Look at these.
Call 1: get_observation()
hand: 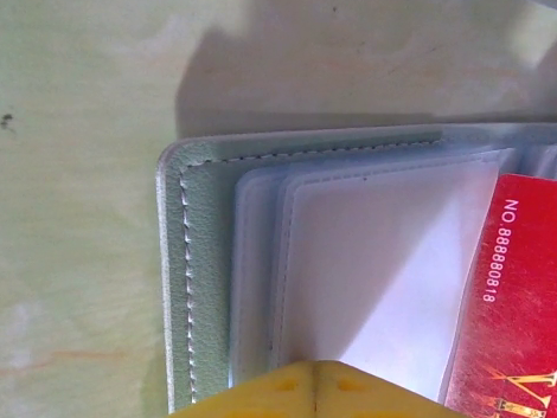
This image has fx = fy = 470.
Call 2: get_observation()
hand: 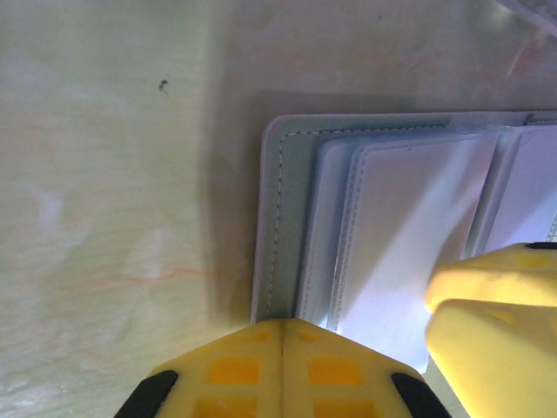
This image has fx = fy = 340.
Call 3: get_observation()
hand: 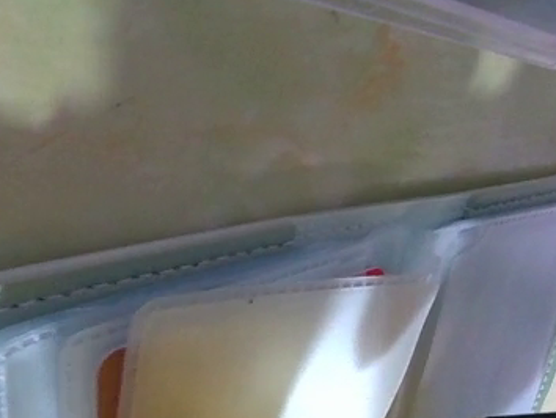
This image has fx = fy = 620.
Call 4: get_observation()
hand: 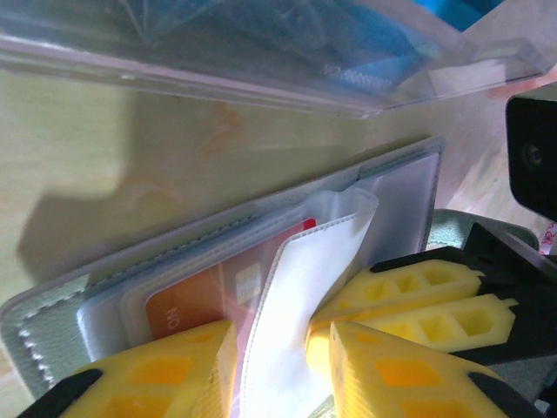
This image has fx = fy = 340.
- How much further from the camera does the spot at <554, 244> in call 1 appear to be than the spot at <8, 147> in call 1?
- 0.035 metres
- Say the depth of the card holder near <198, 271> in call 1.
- 0.077 metres
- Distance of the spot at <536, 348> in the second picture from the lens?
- 0.067 metres
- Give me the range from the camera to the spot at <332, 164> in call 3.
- 0.099 metres
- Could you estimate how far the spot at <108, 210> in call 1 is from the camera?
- 0.072 metres
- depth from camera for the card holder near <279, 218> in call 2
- 0.080 metres
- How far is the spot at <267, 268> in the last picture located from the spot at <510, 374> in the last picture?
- 0.070 metres
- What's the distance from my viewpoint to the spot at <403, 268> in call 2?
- 0.103 metres
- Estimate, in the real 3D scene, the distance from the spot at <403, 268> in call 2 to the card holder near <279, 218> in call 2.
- 0.047 metres
